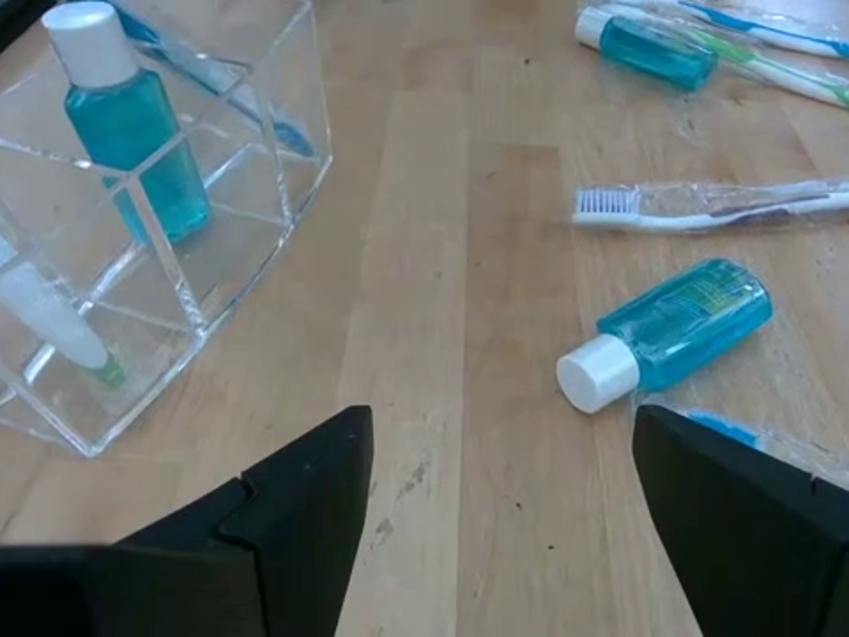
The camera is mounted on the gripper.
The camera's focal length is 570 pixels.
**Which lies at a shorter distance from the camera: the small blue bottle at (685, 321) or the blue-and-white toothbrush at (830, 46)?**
The small blue bottle.

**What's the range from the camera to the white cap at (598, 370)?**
About 0.20 meters.

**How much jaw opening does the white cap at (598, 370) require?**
About 0.03 meters.

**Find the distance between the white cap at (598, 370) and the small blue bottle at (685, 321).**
About 0.04 meters.

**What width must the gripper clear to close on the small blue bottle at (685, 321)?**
About 0.03 meters.

